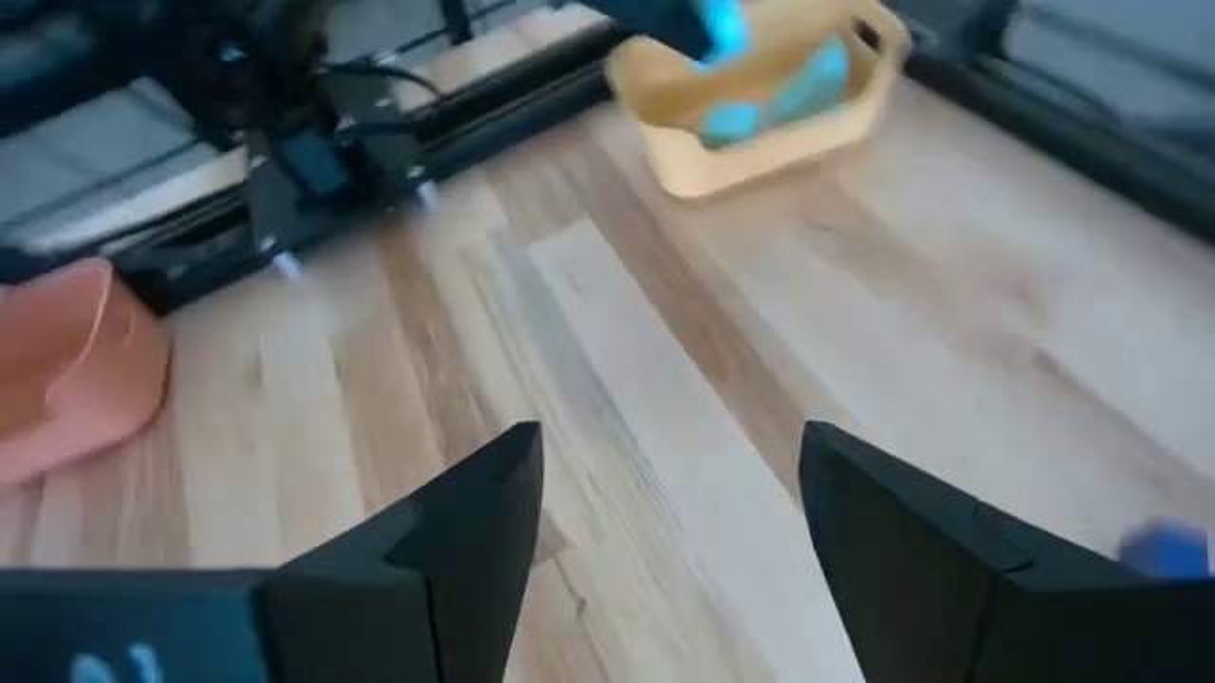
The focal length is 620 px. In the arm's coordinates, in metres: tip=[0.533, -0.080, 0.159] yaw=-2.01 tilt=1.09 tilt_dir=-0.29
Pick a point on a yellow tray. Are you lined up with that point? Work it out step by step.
Yellow tray: at (669, 92)
Where the gripper would land if it went straight down: (756, 667)
Gap right in the image ≈ -0.007 m
Gap up in the image ≈ 0.337 m
Image right, in the arm's axes = (cos(yaw), sin(yaw)) = (cos(-2.01), sin(-2.01)) = (-0.425, -0.905)
Image up, in the arm's axes = (-sin(yaw), cos(yaw)) = (0.905, -0.425)
Move = gap right · image right + gap up · image up = -0.007 · (-0.425, -0.905) + 0.337 · (0.905, -0.425) = (0.308, -0.137) m
Target = tip + move = (0.533, -0.080) + (0.308, -0.137) = (0.841, -0.217) m
Length of the move = √(0.308² + (-0.137)²) = 0.337 m
Lined up (within 0.02 m)? 0.337 ≥ 0.02, so no
